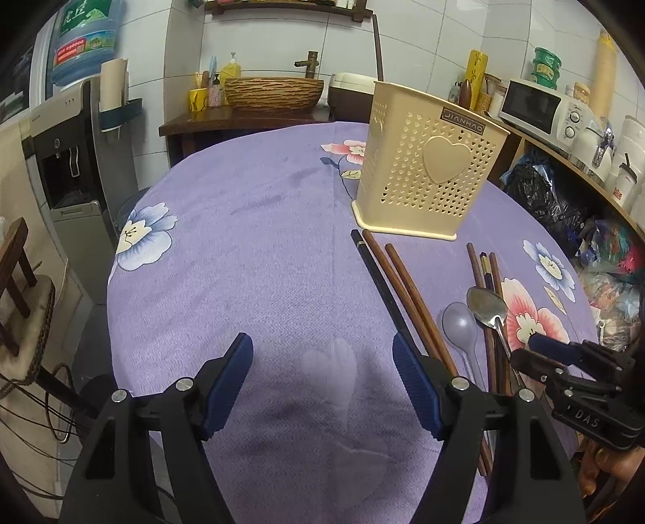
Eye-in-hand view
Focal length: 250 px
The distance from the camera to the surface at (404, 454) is 11 cm.
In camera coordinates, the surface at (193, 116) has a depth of 70 cm.
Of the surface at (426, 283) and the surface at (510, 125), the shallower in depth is the surface at (426, 283).
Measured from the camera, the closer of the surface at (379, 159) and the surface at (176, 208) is the surface at (379, 159).
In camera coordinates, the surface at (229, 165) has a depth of 34 cm.
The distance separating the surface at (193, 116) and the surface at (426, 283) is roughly 96 cm.
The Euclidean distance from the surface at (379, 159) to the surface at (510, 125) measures 109 cm.
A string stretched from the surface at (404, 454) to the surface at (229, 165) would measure 40 cm.
